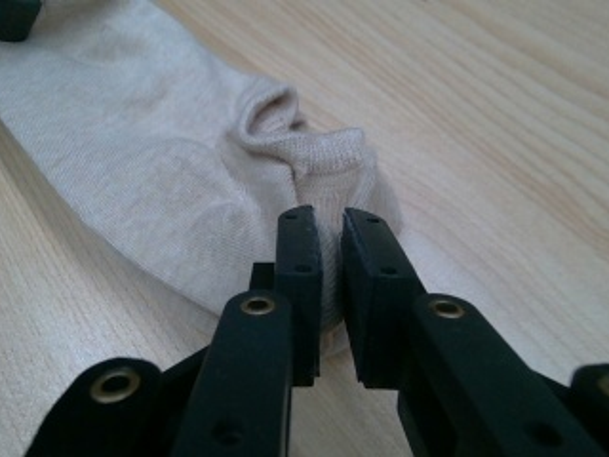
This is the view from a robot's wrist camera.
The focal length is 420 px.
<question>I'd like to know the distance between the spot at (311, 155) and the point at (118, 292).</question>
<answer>0.073 m</answer>
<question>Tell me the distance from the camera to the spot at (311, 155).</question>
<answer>0.130 m</answer>
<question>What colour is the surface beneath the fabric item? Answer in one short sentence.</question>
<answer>The surface is a light tan wood colour.</answer>
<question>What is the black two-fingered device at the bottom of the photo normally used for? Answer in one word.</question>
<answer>Gripping</answer>
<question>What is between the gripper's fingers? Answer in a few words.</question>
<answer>Part of a sock-like knitted fabric</answer>
